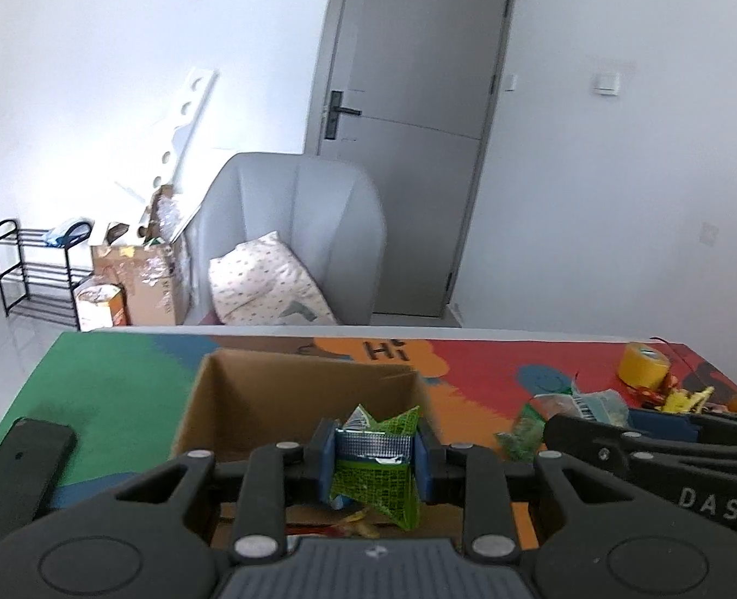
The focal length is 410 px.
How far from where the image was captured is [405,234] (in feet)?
6.682

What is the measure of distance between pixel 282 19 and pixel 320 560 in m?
1.965

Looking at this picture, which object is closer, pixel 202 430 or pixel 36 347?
pixel 202 430

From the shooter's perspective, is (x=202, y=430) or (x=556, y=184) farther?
(x=556, y=184)

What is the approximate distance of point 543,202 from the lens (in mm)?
1425

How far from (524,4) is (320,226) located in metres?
1.577

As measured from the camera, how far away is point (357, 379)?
0.950 ft

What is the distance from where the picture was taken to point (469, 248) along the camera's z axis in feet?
6.691

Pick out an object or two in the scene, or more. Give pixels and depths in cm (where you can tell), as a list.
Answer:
- grey door (423, 131): 182.1 cm
- silver sealed strip (372, 443): 12.7 cm
- grey padded armchair (293, 229): 103.8 cm
- open brown cardboard box (293, 392): 28.8 cm
- black flat phone-like slab (26, 468)
- spotted cushion (266, 289): 93.4 cm

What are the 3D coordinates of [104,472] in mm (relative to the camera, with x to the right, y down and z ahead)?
(-220, 138, 260)

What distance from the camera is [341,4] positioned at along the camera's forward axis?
1.477 metres

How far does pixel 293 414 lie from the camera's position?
29.6 centimetres

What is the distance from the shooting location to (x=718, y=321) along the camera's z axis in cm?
67.8

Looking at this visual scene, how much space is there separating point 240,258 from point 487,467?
2.829 ft

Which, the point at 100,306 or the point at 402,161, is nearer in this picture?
the point at 100,306

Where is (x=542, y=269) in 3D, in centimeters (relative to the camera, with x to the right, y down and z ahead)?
(64.8, -12.2, 142.0)

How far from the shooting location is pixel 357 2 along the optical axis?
1486 millimetres

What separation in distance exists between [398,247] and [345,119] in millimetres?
701
